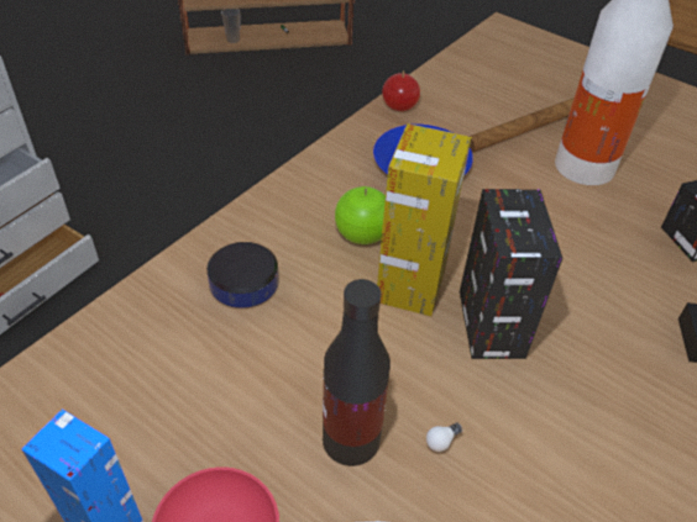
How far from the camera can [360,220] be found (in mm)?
888

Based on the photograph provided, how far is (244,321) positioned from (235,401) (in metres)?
0.110

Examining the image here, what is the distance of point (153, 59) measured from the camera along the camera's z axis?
8.696ft

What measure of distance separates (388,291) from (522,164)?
350mm

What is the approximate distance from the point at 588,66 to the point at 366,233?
1.206 ft

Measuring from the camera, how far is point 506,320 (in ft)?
2.511

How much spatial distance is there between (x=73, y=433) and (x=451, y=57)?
38.03 inches

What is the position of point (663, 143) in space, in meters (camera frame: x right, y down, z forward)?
(0.486, -0.181, 1.113)

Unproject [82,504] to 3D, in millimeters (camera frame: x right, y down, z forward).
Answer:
(-195, 179, 525)

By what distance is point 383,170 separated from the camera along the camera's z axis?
1011 millimetres

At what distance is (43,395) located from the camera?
2.504 ft

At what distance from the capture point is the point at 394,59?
8.892ft

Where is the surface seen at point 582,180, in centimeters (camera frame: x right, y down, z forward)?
(33.6, -11.5, 103.4)

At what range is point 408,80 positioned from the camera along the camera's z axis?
1.111m

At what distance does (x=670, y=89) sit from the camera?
1.220m

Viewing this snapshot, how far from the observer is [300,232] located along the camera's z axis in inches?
37.34
